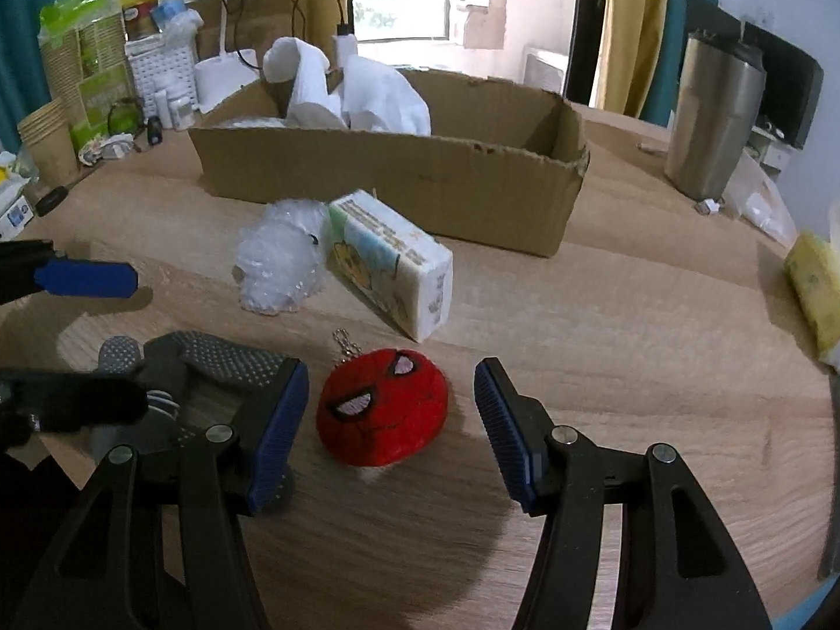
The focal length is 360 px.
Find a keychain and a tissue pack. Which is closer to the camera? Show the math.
Keychain: at (385, 413), depth: about 11.1 cm
Tissue pack: at (390, 262), depth: about 14.2 cm
Depths: 11.1 < 14.2
Closer: keychain
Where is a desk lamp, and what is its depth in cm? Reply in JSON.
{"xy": [228, 59], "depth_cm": 39.6}
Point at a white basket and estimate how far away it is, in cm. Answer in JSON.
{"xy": [164, 64], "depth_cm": 36.8}
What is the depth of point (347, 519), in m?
0.107
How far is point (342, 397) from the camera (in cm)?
11.8
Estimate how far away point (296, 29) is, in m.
0.456
